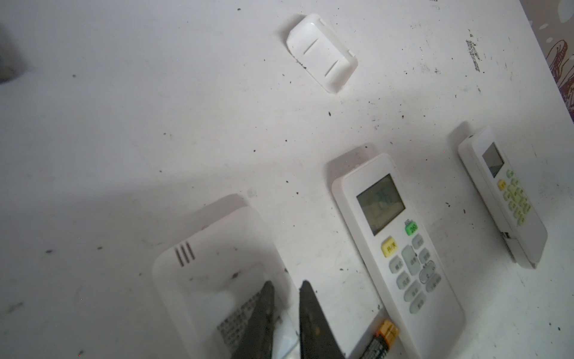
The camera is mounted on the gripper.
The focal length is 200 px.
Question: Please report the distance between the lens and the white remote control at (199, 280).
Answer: Approximately 8.9 cm.

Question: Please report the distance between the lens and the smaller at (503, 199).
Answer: Approximately 19.7 cm.

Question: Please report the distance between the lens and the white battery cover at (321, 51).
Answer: Approximately 16.1 cm.

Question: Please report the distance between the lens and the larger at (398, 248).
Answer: Approximately 13.4 cm.

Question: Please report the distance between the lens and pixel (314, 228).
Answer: Approximately 13.1 cm.

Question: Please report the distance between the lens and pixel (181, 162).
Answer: Approximately 10.9 cm.

